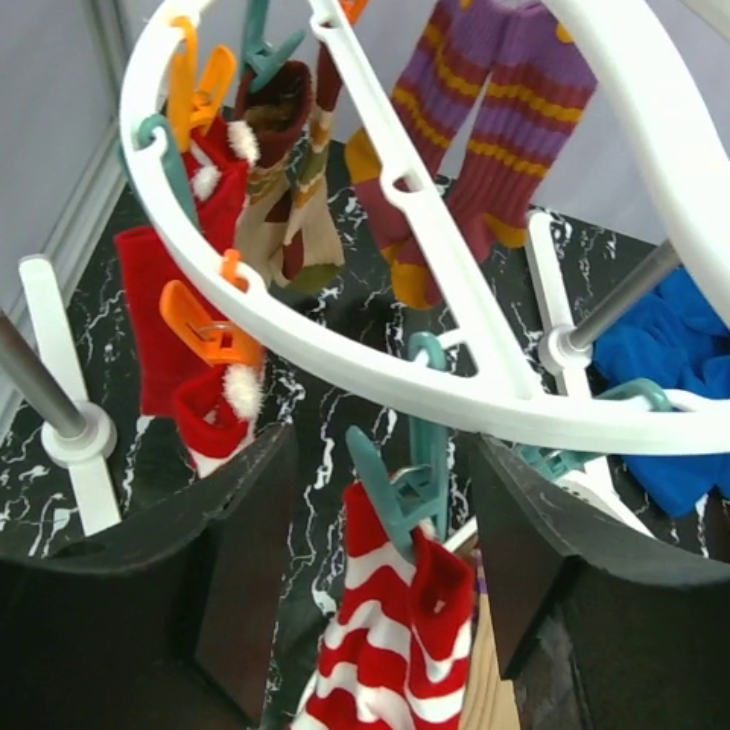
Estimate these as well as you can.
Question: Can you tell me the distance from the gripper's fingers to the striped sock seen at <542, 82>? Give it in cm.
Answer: Estimated at 31.0 centimetres.

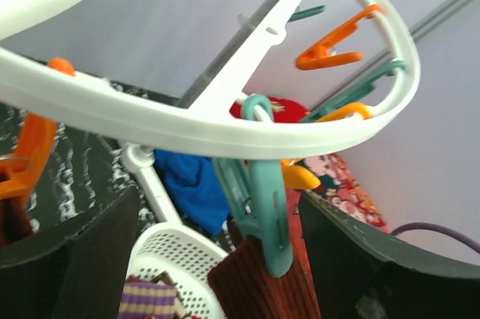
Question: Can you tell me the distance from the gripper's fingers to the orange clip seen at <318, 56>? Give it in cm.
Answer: Estimated at 18.3 centimetres.

